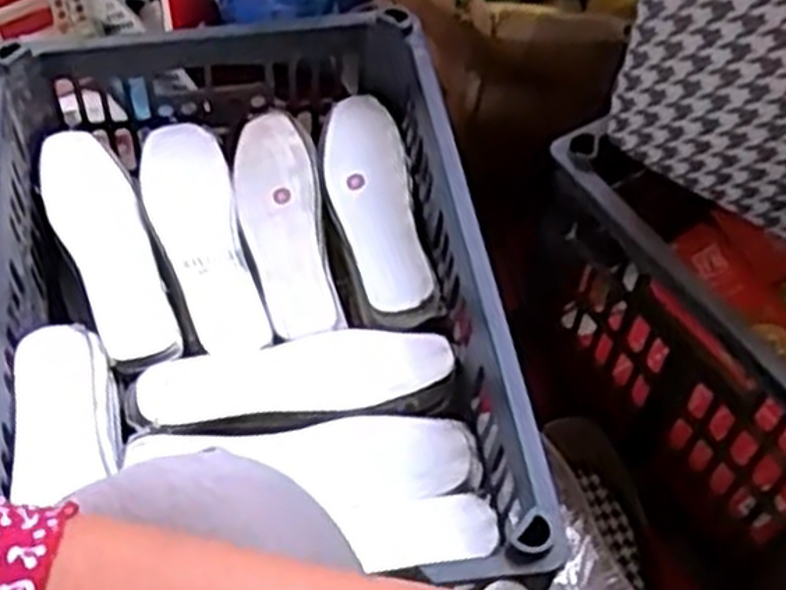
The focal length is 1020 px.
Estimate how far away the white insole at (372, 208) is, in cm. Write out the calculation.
Edges: (348, 97), (400, 320)
Physical span ≈ 18.0 cm
Span in pixels = √((400 − 348)² + (320 − 97)²) = 229 px
Depth = focal length × physical span ÷ span in pixels = 1020 × 18.0 ÷ 229 = 80.2 cm
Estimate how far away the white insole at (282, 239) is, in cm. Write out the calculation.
Edges: (262, 113), (304, 336)
Physical span ≈ 18.1 cm
Span in pixels = √((304 − 262)² + (336 − 113)²) = 227 px
Depth = focal length × physical span ÷ span in pixels = 1020 × 18.1 ÷ 227 = 81.3 cm
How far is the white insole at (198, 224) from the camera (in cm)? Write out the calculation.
Edges: (169, 124), (231, 355)
Physical span ≈ 18.8 cm
Span in pixels = √((231 − 169)² + (355 − 124)²) = 239 px
Depth = focal length × physical span ÷ span in pixels = 1020 × 18.8 ÷ 239 = 80.2 cm
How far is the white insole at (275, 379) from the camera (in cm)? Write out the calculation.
Edges: (134, 408), (455, 355)
Physical span ≈ 23.3 cm
Span in pixels = √((455 − 134)² + (408 − 355)²) = 325 px
Depth = focal length × physical span ÷ span in pixels = 1020 × 23.3 ÷ 325 = 73.1 cm
